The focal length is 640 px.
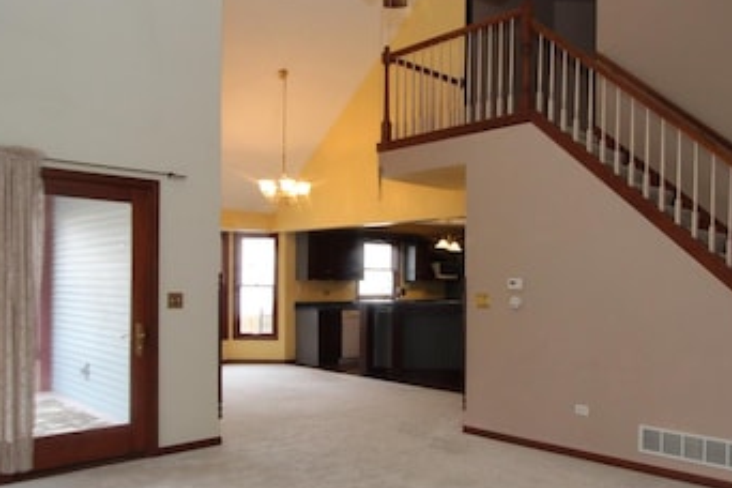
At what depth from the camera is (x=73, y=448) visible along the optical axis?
4915mm

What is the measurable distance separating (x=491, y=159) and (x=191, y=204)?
2.55 meters

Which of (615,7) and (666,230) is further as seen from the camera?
(615,7)

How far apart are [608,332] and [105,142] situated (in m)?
4.02

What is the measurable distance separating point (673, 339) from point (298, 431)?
11.3 feet

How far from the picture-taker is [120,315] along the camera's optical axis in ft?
17.0

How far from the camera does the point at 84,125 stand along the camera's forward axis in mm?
5003

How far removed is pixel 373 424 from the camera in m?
6.16

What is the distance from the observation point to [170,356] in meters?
5.35

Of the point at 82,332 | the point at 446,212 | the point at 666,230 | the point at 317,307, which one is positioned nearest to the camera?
the point at 666,230

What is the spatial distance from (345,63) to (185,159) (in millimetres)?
4032

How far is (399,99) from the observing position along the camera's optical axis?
739cm

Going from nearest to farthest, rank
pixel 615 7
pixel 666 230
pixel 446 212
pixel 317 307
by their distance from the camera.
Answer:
pixel 666 230 < pixel 615 7 < pixel 446 212 < pixel 317 307

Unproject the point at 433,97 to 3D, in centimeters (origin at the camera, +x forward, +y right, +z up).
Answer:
(735, 80, 166)

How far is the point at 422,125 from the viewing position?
7.14 meters

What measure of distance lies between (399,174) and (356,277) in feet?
14.8

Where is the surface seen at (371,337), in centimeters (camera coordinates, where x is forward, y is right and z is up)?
(983, 12, -144)

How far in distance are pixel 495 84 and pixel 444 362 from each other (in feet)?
15.3

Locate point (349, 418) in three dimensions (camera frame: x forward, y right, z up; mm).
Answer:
(6473, -136, -1768)

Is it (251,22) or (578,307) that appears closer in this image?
(578,307)

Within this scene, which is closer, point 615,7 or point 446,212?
point 615,7

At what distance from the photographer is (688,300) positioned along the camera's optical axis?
13.7 ft

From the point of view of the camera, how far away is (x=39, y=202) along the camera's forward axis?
4.74 meters
